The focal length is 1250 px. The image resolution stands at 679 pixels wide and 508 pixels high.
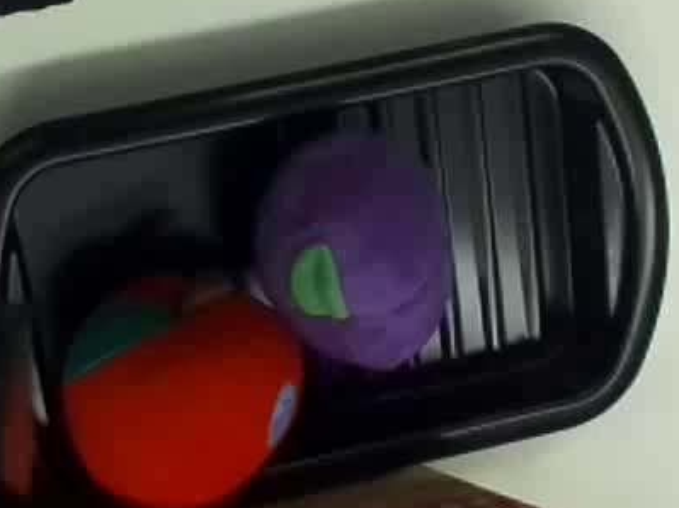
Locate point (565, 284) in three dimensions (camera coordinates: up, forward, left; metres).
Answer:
(-0.011, 0.499, -0.084)

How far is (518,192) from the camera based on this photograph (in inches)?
19.06

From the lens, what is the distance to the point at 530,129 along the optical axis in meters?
0.476

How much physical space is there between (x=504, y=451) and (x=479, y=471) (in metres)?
0.013

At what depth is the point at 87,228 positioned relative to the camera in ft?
1.454

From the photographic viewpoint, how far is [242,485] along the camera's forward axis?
41.8 centimetres

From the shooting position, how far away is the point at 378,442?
0.471 meters

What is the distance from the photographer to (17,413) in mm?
131

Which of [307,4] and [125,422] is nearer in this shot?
[125,422]

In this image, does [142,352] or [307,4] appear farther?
[307,4]

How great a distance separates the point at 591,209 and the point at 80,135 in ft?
0.630

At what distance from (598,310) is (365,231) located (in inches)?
5.23

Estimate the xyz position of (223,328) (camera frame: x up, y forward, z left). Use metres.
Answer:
(-0.024, 0.406, 0.038)

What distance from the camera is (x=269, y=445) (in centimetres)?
41.6

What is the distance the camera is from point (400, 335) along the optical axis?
0.419 meters

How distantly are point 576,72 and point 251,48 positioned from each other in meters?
0.112

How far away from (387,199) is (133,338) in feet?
0.304

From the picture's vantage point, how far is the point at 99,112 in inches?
16.08

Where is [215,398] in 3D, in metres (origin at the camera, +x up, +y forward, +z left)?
(-0.046, 0.399, 0.040)

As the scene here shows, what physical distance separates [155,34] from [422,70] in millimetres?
93
